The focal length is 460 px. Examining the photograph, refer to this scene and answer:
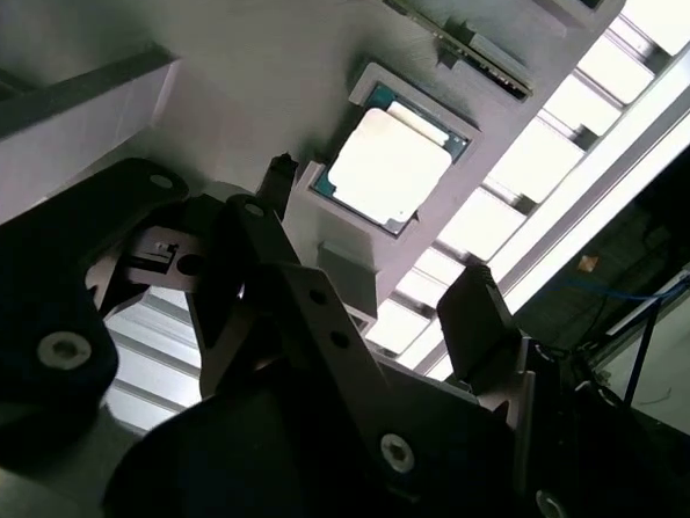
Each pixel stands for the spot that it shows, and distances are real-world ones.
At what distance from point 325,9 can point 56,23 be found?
4.33 inches

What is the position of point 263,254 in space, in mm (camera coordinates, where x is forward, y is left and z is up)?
(99, 18, 1)

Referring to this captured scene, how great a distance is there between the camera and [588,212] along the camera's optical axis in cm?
22.8

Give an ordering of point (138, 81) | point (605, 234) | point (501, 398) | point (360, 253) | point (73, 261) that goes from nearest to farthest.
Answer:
point (73, 261) → point (501, 398) → point (138, 81) → point (360, 253) → point (605, 234)

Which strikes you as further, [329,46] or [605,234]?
[605,234]

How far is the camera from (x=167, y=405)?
1.011 ft

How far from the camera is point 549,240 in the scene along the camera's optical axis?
0.238 metres

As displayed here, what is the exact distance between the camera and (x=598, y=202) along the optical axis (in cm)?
22.5

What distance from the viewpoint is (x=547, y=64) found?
188 millimetres

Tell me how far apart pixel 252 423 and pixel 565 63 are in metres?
0.191

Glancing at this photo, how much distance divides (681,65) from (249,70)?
0.181 m

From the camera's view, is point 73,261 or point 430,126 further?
point 430,126

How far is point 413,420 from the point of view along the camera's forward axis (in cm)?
7.3

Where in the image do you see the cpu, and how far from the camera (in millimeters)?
(391, 168), 196 millimeters

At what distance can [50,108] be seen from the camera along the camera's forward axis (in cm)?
11.7

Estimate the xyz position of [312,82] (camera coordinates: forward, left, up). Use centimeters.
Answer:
(19.3, 1.4, 7.4)

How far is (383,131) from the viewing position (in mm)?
188

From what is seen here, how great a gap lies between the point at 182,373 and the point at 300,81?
198mm
